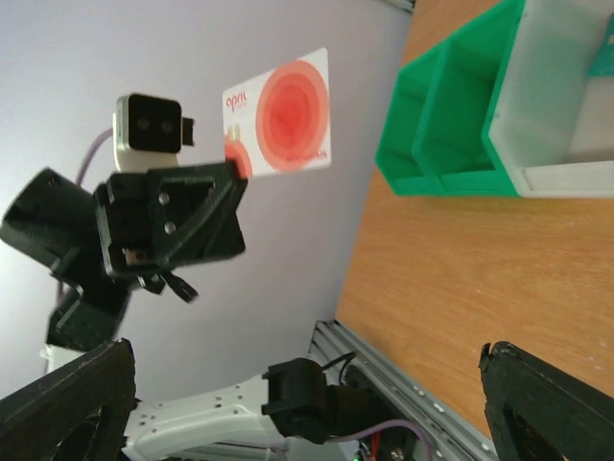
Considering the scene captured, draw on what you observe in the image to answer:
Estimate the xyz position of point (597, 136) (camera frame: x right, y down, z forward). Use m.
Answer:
(0.239, -0.074, 0.305)

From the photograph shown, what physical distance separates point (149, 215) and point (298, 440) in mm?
646

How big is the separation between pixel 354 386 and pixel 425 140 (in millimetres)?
369

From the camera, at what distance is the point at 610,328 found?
0.862 feet

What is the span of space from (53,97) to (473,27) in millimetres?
695

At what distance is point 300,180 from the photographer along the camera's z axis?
2.609 feet

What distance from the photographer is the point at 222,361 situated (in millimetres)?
769

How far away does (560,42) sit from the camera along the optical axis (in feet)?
1.03

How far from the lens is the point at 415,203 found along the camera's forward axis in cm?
56.2

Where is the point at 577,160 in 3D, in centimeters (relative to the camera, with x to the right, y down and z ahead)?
(23.2, -5.7, 31.8)

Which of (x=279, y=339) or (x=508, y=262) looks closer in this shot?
(x=508, y=262)

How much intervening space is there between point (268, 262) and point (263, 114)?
23.73 inches

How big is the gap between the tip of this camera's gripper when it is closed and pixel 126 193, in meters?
0.20

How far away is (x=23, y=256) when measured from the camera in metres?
0.67

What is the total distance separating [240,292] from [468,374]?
0.50 metres

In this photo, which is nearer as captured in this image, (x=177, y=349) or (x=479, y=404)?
(x=479, y=404)

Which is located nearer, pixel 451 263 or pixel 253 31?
pixel 451 263

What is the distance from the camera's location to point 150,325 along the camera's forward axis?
0.73m

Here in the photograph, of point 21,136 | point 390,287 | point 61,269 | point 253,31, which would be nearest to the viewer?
point 61,269

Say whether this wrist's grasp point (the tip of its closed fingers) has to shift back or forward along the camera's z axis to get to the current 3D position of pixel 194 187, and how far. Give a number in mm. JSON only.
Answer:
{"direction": "forward", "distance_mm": 157}

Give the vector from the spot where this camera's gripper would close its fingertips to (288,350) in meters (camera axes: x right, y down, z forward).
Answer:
(-0.035, 0.227, 0.709)

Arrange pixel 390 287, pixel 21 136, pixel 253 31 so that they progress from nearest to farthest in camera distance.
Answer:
pixel 390 287 < pixel 21 136 < pixel 253 31

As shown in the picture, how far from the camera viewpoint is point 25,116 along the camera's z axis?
66.9 cm

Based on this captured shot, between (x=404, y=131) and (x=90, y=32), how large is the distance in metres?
0.60

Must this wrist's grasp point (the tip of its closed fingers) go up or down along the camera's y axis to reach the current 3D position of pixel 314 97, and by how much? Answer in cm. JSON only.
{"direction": "up", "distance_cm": 9.5}

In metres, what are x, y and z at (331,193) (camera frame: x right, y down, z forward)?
(0.058, -0.074, 0.812)

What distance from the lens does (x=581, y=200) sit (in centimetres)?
30.8
